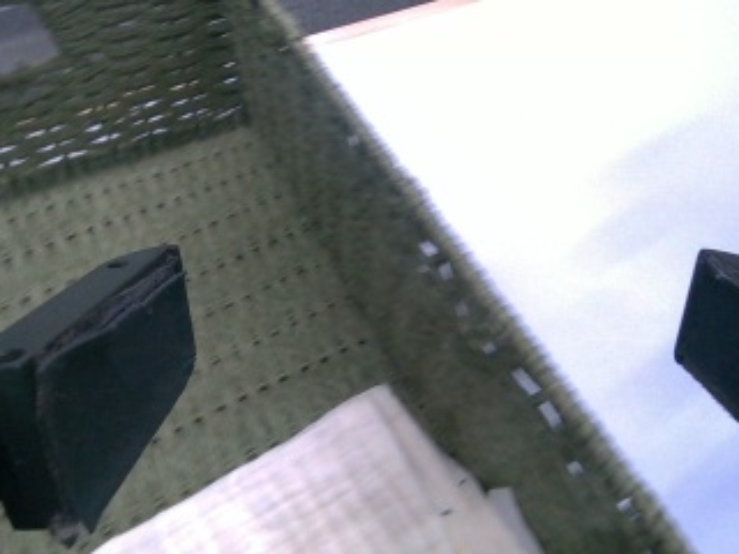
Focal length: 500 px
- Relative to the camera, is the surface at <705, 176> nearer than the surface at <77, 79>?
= no
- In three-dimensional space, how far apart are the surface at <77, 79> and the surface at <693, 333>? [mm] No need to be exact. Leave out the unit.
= 310
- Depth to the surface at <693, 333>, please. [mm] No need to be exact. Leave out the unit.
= 83
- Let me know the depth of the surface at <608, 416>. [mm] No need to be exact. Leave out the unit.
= 243
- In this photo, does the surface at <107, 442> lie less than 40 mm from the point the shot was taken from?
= no
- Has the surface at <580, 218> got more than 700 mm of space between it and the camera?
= no
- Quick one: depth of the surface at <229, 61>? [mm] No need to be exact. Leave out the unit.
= 306
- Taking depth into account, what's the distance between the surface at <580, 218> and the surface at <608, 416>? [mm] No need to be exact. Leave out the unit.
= 125
